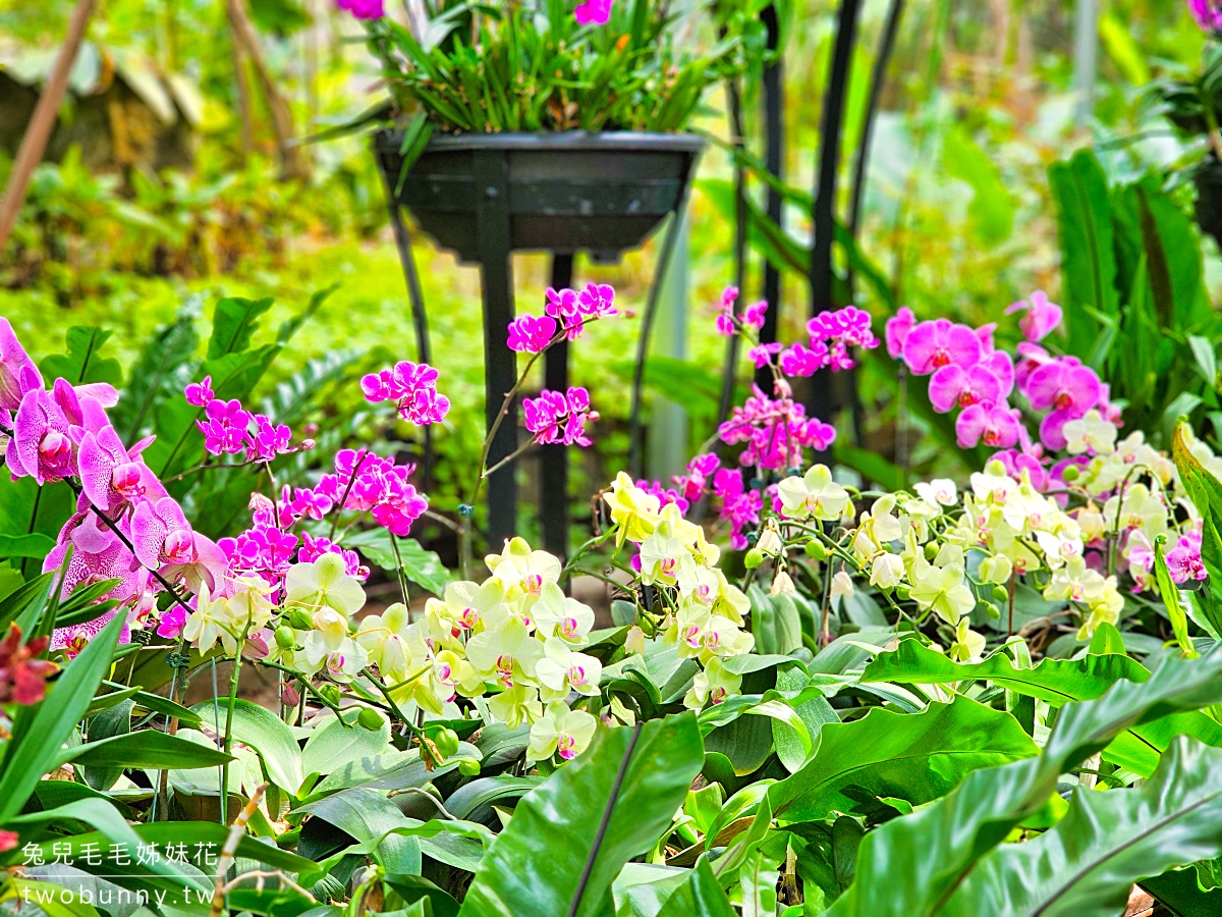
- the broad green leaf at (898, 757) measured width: 0.08 m.
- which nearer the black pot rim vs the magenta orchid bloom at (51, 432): The magenta orchid bloom.
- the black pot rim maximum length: 0.37 m.
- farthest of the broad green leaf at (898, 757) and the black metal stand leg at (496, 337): The black metal stand leg.
